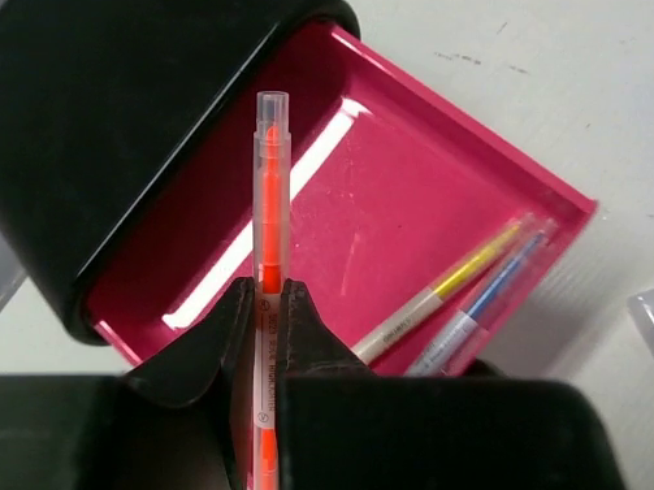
Which one is more distant from the lens: the spot at (86, 247) or the spot at (303, 307)? -> The spot at (86, 247).
Which one is more distant from the lens: the spot at (138, 261) or the spot at (637, 332)? -> The spot at (637, 332).
Which one is more distant from the lens: the spot at (576, 141) or the spot at (12, 125)? -> The spot at (576, 141).
Tell me the distance between the camera and the spot at (324, 77). Use inches. -> About 9.5 inches.
Taking depth into account, what's the distance between the spot at (86, 247) and the spot at (637, 332) in inches? -> About 11.4 inches.
